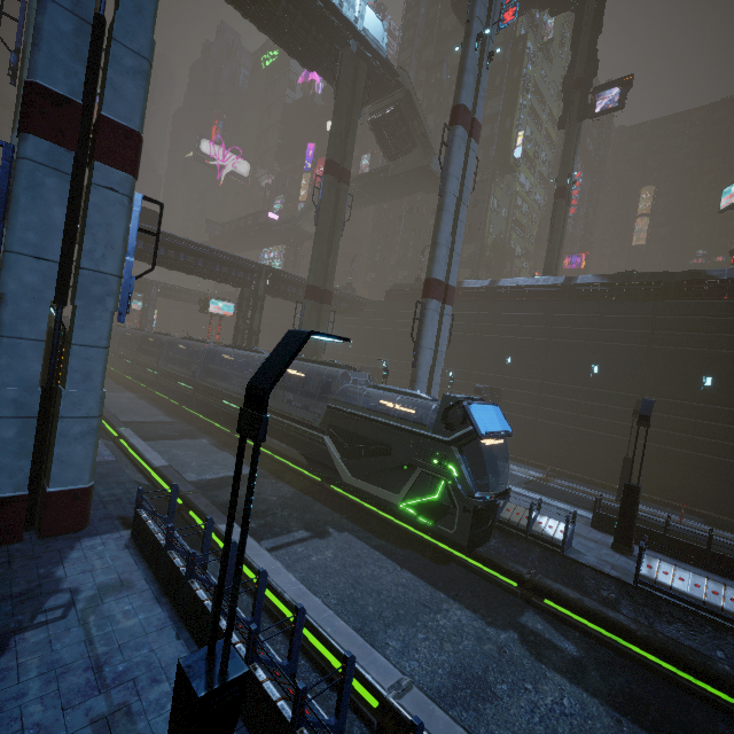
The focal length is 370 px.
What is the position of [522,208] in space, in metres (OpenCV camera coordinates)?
(21.53, -22.01, 50.84)

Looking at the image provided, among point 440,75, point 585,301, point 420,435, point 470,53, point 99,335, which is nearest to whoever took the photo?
point 99,335

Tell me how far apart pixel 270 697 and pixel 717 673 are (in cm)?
1018

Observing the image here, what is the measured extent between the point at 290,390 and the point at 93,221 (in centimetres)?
1162

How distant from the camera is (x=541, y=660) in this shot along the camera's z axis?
29.3 feet

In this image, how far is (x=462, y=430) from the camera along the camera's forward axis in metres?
12.0

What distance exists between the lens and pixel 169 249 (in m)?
26.6

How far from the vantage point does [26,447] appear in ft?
27.6

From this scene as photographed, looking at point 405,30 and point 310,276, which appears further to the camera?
point 405,30

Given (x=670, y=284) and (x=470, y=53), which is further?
(x=670, y=284)

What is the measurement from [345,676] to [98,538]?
25.1ft

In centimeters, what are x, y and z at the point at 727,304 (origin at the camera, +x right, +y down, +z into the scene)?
(2044, -354, 2080)

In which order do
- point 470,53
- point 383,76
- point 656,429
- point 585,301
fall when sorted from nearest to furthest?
point 470,53 < point 656,429 < point 585,301 < point 383,76

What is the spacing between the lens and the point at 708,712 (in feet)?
26.6

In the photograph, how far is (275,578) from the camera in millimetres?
9305

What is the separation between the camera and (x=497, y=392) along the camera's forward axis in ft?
93.7

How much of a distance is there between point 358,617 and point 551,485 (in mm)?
15795

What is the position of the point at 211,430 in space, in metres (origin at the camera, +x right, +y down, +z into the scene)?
(-10.96, 4.49, 25.88)

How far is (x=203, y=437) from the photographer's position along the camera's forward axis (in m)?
23.8

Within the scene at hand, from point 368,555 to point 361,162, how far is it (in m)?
65.0

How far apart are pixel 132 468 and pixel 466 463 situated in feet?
48.2

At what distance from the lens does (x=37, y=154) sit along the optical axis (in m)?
7.93
